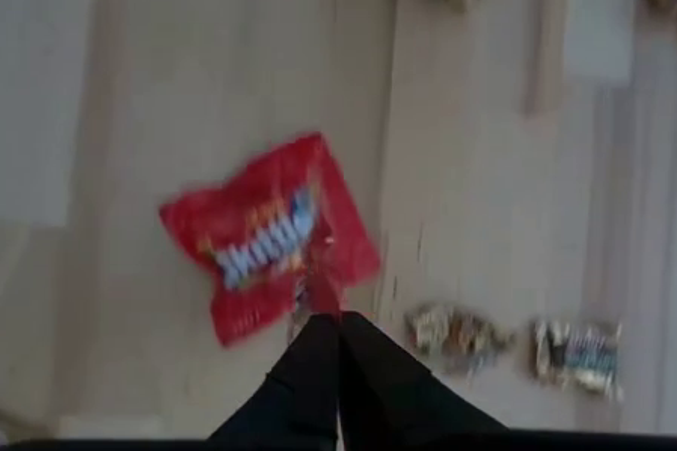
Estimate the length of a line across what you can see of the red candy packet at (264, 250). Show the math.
Physical span: about 7.1 cm
Endpoints: (213, 275), (355, 207)
Span in the image = sqrt((355 - 213)^2 + (275 - 207)^2) = 157 px
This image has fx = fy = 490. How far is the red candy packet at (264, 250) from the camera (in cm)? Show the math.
Distance = focal length * physical span / span in the image = 490 * 7.1 / 157 = 22.2 cm
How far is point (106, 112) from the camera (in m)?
0.21
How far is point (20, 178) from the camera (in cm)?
20.3
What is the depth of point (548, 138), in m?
0.25
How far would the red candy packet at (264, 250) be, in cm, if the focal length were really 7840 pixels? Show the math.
Distance = focal length * physical span / span in the image = 7840 * 7.1 / 157 = 354.5 cm
